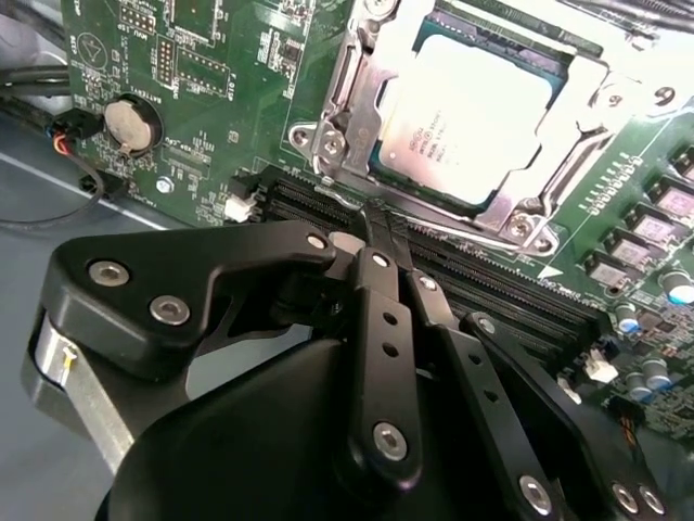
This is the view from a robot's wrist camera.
[request] Report the depth value at point <590, 481>. Measure in centimeters.
[reply] Approximately 7.9 cm.
[request] Relative to the camera, is point <92, 307> nearer than point <500, 328>?
[reply] Yes
[request] Tell me if point <307, 157> is beyond 40 cm from the camera.
[reply] No
[request] Is the separation between point <91, 393> and the camera under 5 cm?
[reply] No
